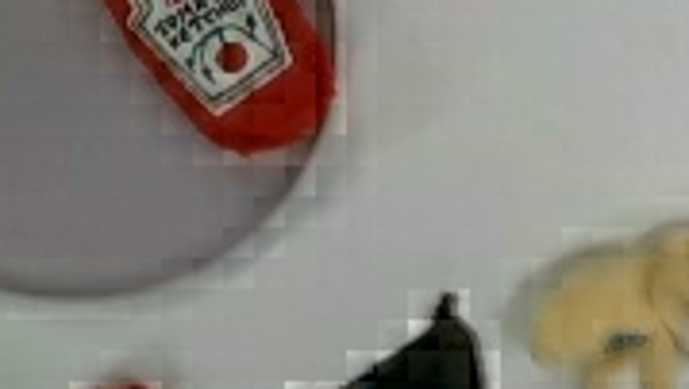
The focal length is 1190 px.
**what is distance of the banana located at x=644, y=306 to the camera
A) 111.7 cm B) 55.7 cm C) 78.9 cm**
B

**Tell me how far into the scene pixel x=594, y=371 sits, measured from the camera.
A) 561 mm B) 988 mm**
A

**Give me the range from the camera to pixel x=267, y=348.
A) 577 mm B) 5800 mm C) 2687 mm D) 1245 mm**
A

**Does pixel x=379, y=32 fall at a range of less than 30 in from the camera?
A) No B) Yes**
B

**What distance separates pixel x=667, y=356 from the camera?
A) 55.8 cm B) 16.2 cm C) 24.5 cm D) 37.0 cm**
A

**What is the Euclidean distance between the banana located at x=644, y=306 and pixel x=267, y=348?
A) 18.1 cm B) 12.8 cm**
A

